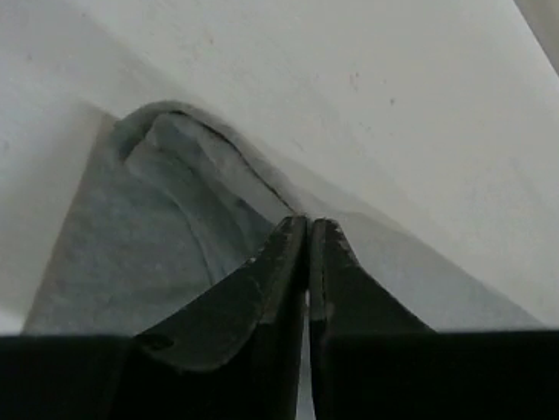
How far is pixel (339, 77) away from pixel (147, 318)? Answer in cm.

18.2 centimeters or so.

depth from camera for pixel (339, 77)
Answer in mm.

Maybe 356 millimeters.

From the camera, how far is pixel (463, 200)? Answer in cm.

About 46.3 centimeters.

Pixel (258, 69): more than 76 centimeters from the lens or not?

no

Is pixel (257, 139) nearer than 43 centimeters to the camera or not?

yes

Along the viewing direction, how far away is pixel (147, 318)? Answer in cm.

It's about 26.5 centimeters away.

